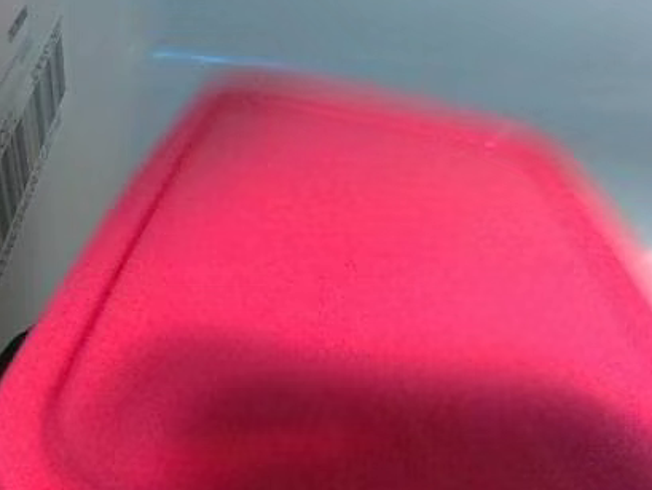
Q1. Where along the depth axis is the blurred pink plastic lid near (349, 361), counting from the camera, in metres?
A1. About 0.064 m

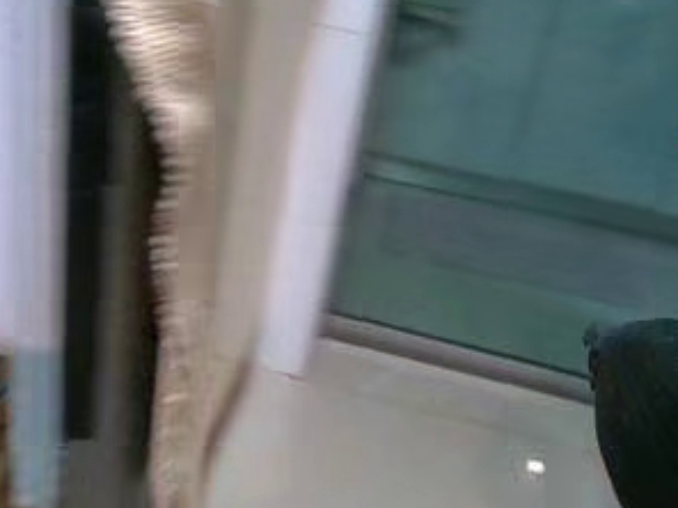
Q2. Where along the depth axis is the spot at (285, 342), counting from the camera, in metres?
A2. About 1.333 m

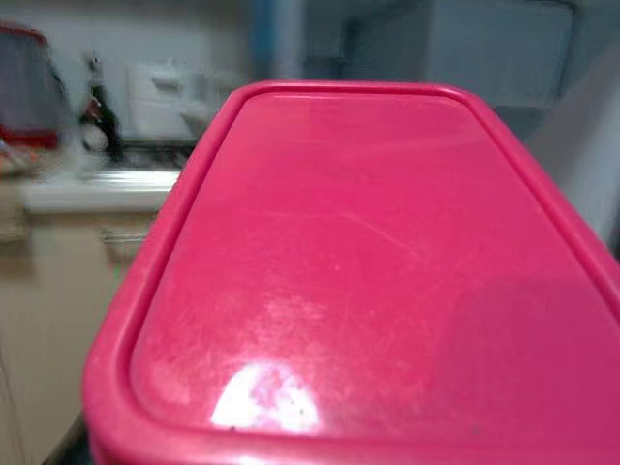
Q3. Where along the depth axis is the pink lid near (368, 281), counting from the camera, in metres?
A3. About 0.077 m

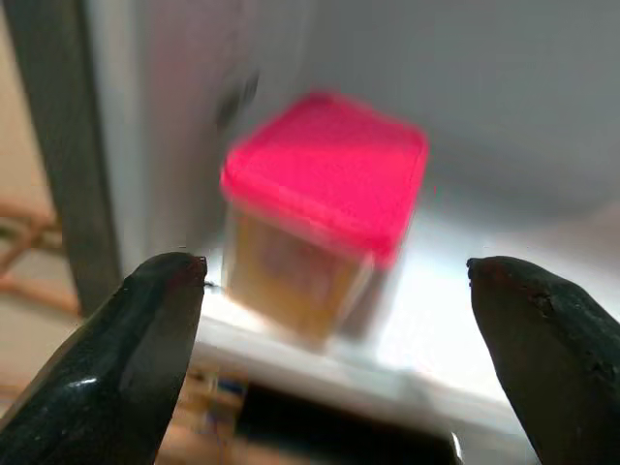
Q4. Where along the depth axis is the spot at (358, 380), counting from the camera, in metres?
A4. About 0.156 m

